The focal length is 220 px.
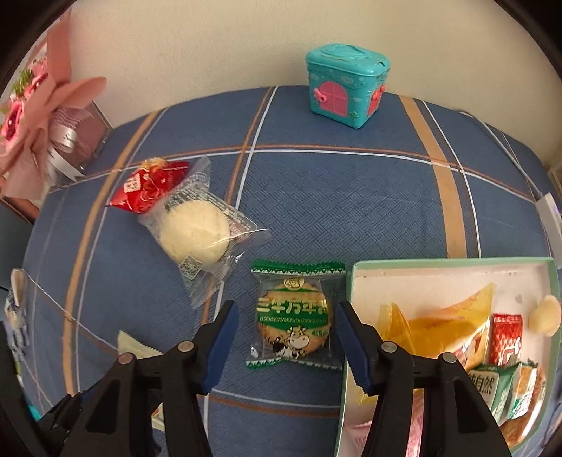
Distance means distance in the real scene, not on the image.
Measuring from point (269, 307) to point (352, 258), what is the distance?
72 mm

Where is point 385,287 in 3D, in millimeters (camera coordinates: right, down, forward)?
(75, 30, 147)

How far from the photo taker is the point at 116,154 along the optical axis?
263mm

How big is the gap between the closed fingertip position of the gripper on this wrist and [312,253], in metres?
0.051

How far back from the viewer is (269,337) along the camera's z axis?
0.421 feet

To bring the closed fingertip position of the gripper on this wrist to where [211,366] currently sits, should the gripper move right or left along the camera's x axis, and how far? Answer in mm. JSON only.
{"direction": "left", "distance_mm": 29}

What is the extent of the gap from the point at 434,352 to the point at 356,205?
12.8cm

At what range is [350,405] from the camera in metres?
0.115

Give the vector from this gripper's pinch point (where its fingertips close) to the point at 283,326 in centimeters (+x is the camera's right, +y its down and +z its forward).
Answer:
(-0.2, 1.4, 0.1)

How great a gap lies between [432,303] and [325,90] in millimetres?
231

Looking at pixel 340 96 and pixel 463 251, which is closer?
pixel 463 251

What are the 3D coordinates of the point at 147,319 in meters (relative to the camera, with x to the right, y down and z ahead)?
(-0.125, 0.066, 0.160)

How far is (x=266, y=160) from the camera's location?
0.201 m

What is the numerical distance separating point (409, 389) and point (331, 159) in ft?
0.642

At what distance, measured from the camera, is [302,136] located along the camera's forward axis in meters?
0.211

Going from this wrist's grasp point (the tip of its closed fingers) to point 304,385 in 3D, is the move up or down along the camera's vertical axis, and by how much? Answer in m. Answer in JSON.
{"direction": "down", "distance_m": 0.062}

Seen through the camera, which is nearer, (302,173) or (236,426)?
(236,426)

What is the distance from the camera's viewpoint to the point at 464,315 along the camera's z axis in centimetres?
9.7

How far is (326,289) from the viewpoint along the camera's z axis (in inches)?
5.43

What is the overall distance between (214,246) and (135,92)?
38.1cm

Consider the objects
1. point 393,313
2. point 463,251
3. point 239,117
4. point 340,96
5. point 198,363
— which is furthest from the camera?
point 239,117

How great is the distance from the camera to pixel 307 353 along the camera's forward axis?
12.4 cm

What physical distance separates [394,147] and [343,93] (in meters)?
0.080

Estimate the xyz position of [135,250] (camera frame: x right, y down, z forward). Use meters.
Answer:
(-0.155, 0.003, 0.186)

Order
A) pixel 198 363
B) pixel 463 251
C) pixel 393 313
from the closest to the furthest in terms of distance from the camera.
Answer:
pixel 198 363 < pixel 393 313 < pixel 463 251

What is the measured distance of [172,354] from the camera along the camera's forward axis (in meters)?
0.070

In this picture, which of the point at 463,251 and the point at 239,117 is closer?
the point at 463,251
